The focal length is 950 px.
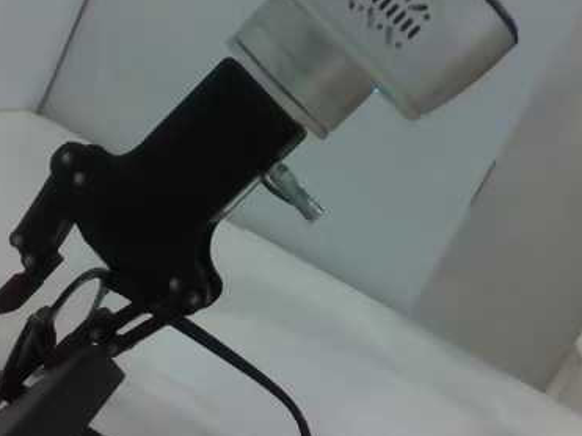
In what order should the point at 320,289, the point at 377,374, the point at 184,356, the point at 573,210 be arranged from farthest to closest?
the point at 573,210 > the point at 320,289 > the point at 377,374 > the point at 184,356

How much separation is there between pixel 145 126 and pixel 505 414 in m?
0.39

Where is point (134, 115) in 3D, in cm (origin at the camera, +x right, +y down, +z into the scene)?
(-14.0, -9.2, 84.5)

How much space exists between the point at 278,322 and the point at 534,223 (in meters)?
1.40

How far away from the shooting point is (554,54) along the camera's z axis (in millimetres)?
808

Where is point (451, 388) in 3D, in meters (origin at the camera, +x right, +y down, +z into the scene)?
(0.117, 0.125, 0.716)

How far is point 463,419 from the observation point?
0.67 metres

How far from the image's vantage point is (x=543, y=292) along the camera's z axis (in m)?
2.01

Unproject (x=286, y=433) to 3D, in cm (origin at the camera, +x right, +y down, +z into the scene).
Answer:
(-0.3, 11.6, 51.7)

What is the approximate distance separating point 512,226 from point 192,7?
1.29 meters

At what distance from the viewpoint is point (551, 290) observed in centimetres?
200.4

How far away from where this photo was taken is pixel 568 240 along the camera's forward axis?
1978 mm

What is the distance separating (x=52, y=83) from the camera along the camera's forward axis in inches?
33.63

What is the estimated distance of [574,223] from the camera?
197.0 centimetres

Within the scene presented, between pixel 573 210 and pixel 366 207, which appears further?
pixel 573 210

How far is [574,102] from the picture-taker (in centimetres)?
191.9

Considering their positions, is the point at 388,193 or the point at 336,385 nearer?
the point at 336,385

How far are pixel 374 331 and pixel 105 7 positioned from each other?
1.208 ft

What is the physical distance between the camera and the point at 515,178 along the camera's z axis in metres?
1.96

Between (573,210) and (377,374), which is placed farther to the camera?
(573,210)

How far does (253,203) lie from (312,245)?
64 millimetres

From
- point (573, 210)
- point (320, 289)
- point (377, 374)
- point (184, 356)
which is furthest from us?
point (573, 210)

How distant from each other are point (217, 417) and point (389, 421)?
0.15 meters
